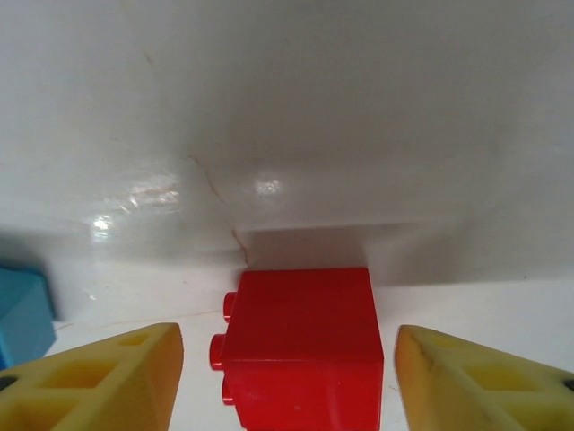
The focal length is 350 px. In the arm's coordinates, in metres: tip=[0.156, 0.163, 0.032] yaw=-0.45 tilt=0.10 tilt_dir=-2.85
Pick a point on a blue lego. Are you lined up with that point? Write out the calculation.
Blue lego: pixel (27, 328)
Spot straight below the gripper: (290, 341)
Gap right in the picture: about -0.082 m
Gap up in the picture: about -0.008 m, ignoring height (the point only appears above the landing spot because of the viewpoint)
Picture right, in the arm's axes = (cos(yaw), sin(yaw)) = (cos(-0.45), sin(-0.45)) = (0.900, -0.435)
Picture up, in the arm's axes = (-sin(yaw), cos(yaw)) = (0.435, 0.900)
Move = gap right * picture right + gap up * picture up = -0.082 * (0.900, -0.435) + (-0.008) * (0.435, 0.900) = (-0.077, 0.028) m
New position = tip + move = (0.156, 0.163) + (-0.077, 0.028) = (0.079, 0.191) m
Length of the move = sqrt((-0.077)^2 + 0.028^2) = 0.082 m
Lined up (within 0.02 m)? 0.082 >= 0.02, so no
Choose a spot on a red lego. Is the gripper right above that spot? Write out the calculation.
Red lego: pixel (298, 355)
Spot straight below the gripper: (290, 341)
Gap right in the picture: about 0.003 m
Gap up in the picture: about 0.007 m, ignoring height (the point only appears below the landing spot because of the viewpoint)
Picture right, in the arm's axes = (cos(yaw), sin(yaw)) = (cos(-0.45), sin(-0.45)) = (0.900, -0.435)
Picture up, in the arm's axes = (-sin(yaw), cos(yaw)) = (0.435, 0.900)
Move = gap right * picture right + gap up * picture up = 0.003 * (0.900, -0.435) + 0.007 * (0.435, 0.900) = (0.006, 0.005) m
New position = tip + move = (0.156, 0.163) + (0.006, 0.005) = (0.162, 0.168) m
Length of the move = sqrt(0.006^2 + 0.005^2) = 0.008 m
Lined up (within 0.02 m)? 0.008 < 0.02, so yes
